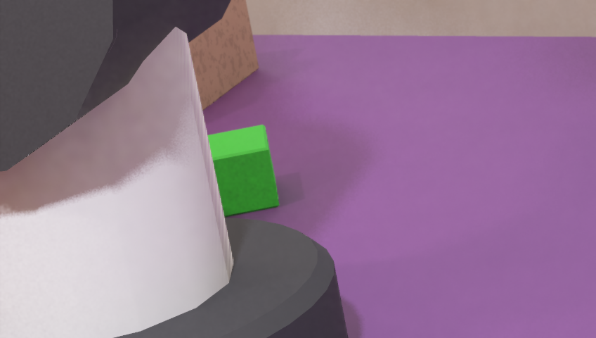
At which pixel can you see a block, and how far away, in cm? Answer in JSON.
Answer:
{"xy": [244, 170], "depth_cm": 61.9}

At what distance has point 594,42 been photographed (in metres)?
0.799

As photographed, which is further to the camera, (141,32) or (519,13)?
(519,13)

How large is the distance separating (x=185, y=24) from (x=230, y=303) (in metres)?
0.075

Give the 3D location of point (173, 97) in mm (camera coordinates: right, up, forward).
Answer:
(-32, 19, 417)

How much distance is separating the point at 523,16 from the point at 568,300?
655mm

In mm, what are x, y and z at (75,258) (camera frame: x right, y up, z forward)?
(-56, -23, 406)

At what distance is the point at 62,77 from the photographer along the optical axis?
37.0 centimetres

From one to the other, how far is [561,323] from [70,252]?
0.476 feet

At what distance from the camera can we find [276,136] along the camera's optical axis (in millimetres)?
733

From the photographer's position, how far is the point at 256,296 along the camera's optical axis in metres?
0.423

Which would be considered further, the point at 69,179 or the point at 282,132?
the point at 282,132

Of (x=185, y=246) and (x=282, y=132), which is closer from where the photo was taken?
(x=185, y=246)

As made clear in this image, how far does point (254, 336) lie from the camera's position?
0.402 m

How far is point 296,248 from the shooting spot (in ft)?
1.496

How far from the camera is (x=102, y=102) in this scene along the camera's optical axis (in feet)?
1.313

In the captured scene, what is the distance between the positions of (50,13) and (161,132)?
0.057 meters

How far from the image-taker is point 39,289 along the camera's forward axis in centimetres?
40.9
